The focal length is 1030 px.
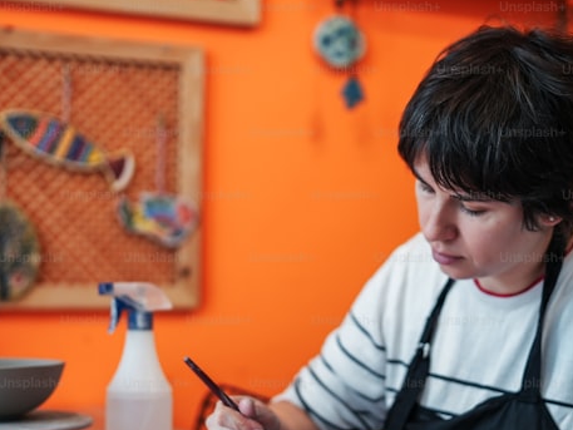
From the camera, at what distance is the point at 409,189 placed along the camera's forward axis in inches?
109

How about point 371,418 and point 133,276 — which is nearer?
point 371,418

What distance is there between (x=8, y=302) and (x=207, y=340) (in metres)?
0.48

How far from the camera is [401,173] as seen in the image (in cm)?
277

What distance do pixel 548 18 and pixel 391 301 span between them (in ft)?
4.55

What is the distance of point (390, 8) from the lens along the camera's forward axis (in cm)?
276

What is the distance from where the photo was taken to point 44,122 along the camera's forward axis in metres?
2.41

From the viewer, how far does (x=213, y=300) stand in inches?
101

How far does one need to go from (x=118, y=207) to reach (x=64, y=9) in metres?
0.47

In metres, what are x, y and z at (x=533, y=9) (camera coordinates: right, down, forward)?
(0.70, -0.58, 2.92)

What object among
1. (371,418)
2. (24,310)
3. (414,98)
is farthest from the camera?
(24,310)

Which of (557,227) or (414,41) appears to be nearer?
(557,227)

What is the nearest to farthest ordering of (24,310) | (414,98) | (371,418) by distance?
(414,98)
(371,418)
(24,310)

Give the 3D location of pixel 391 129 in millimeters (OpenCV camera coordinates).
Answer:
(283, -227, 2762)

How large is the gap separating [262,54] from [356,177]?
15.8 inches

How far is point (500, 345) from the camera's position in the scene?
1.65 metres

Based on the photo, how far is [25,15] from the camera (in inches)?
95.2

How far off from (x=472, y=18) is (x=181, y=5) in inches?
33.0

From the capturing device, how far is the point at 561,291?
160cm

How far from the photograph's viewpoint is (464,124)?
1474mm

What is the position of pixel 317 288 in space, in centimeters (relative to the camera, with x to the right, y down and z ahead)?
(8, 19, 267)

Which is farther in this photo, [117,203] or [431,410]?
[117,203]

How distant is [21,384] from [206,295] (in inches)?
40.9
